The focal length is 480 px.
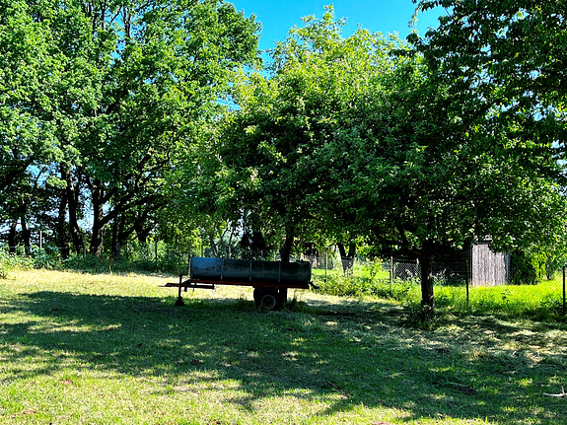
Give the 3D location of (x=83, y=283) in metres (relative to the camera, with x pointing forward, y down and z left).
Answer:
(17.04, 2.55, 7.20)

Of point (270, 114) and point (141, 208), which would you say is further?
point (141, 208)

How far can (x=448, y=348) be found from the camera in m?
9.08

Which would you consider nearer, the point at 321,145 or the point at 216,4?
the point at 321,145

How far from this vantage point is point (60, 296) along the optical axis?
44.0 feet

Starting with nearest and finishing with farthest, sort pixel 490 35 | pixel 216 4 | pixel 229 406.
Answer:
pixel 229 406 → pixel 490 35 → pixel 216 4

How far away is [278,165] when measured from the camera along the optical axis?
1184 centimetres

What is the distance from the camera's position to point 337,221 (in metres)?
11.6

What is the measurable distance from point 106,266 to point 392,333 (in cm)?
1930

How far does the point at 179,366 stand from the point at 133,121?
20.5 metres

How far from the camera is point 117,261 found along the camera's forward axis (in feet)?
89.7

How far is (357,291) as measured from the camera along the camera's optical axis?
1816 cm

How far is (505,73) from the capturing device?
8.71m

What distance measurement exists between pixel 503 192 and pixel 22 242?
3211cm

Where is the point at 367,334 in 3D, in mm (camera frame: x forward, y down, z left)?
(9982, 2558, -1753)

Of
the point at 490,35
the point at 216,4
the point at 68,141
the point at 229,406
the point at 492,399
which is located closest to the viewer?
the point at 229,406

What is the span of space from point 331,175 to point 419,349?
409 cm

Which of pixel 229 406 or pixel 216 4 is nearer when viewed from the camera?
pixel 229 406

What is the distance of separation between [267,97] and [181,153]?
1249cm

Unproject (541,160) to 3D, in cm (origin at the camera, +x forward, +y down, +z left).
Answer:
(968, -106, -522)

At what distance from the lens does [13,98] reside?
2110cm

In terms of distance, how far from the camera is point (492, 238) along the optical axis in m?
11.3

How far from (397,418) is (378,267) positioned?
14.0 meters
